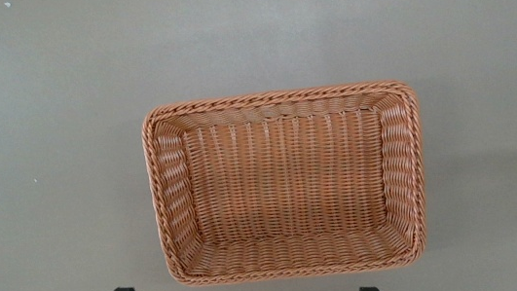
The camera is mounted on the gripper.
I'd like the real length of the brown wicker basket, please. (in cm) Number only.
33.6
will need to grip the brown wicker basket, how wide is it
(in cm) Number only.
23.8
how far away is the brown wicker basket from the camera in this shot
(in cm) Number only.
46.7
